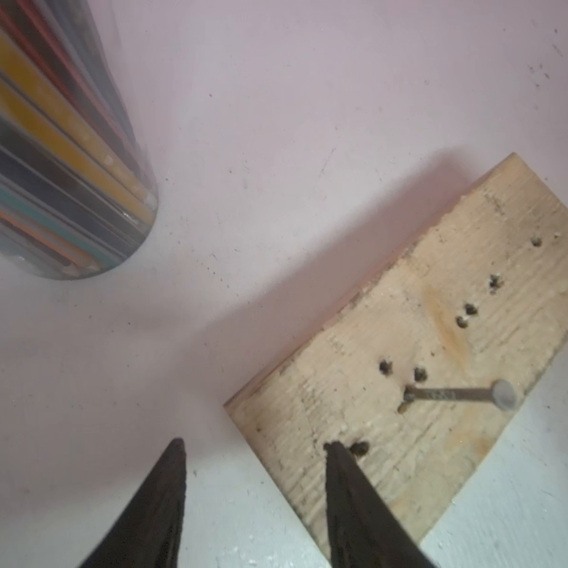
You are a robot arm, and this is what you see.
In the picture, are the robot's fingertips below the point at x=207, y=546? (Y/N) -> N.
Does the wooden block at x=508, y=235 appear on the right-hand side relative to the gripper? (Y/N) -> Y
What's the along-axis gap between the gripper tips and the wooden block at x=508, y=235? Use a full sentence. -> The axial distance from the jaws to the wooden block at x=508, y=235 is 9.1cm.
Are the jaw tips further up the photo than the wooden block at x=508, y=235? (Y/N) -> N.
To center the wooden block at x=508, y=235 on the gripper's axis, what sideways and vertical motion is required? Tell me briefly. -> Shift 13.0cm to the right and 3.4cm up.
